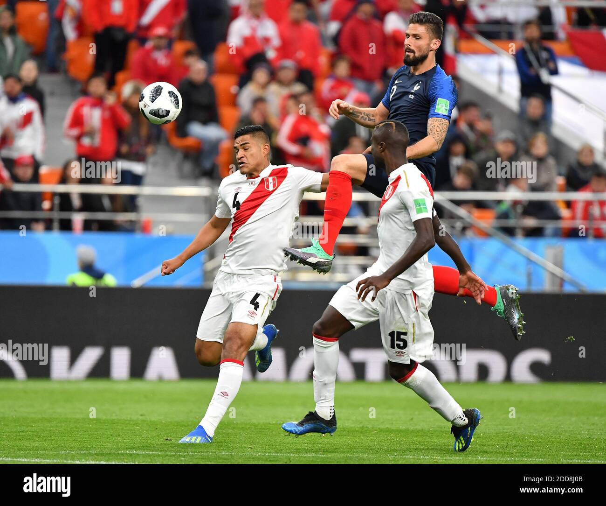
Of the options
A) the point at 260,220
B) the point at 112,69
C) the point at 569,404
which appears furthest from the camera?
the point at 112,69

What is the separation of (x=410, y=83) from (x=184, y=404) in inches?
163

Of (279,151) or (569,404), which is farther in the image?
(279,151)

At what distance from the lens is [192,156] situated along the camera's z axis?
49.9 feet

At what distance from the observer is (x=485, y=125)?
15633 millimetres

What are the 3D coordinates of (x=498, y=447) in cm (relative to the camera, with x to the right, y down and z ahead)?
(140, 139, 705)

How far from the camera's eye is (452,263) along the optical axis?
12.6 metres

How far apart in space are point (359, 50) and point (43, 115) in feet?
17.0

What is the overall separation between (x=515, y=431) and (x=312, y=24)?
9.96m

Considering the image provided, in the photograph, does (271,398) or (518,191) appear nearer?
(271,398)

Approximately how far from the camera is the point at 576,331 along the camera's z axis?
40.8 ft

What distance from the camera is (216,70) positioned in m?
16.1

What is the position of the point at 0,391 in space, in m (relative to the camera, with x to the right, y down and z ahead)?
(-3.28, 1.51, 10.69)

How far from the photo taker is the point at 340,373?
1242cm

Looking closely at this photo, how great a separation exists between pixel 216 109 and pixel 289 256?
8515 mm

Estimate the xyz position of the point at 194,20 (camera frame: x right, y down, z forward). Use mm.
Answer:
(-1807, -3849, 16344)

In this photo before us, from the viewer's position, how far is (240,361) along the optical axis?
689 centimetres

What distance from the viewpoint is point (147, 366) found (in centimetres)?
1223

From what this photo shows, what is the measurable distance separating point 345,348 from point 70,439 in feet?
18.8

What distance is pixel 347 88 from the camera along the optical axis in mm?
15422

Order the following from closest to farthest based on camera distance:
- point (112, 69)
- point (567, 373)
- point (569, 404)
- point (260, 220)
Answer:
point (260, 220)
point (569, 404)
point (567, 373)
point (112, 69)

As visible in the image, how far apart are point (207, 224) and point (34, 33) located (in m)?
9.58
